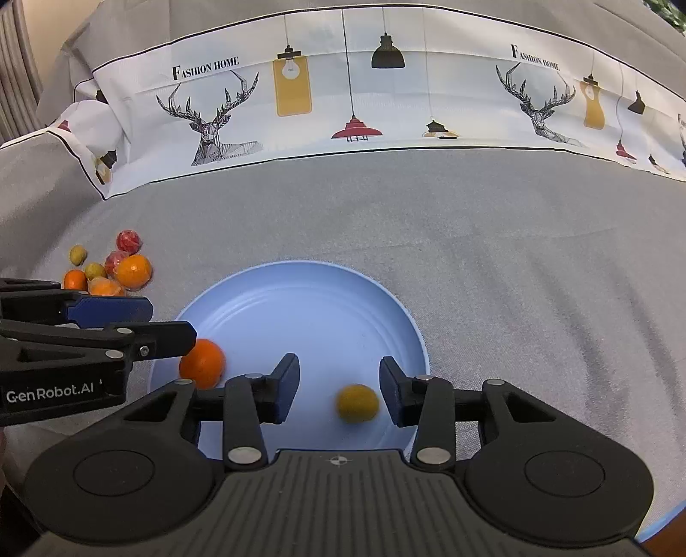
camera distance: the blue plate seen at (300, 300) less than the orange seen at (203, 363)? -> no
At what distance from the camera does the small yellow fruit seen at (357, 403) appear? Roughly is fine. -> 0.19 m
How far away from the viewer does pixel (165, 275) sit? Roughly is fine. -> 0.31 m
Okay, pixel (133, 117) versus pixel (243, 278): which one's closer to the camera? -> pixel (243, 278)
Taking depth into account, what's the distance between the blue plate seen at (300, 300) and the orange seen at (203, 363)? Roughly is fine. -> 0.10 m
